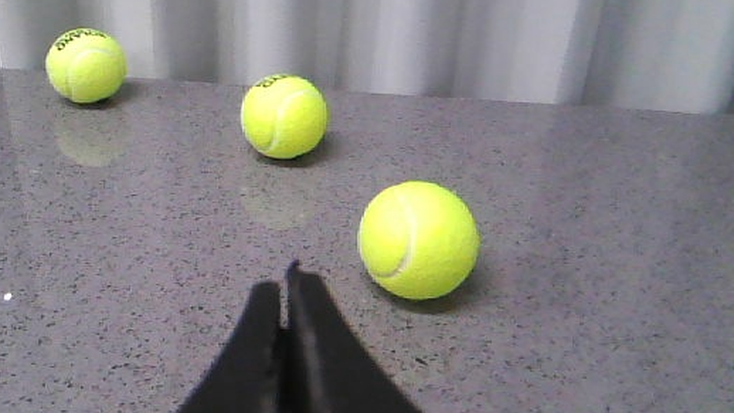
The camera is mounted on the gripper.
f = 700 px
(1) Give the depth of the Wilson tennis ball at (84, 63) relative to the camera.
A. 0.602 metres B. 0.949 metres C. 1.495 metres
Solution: A
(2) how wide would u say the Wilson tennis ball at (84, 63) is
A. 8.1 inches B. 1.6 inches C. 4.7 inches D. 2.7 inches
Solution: D
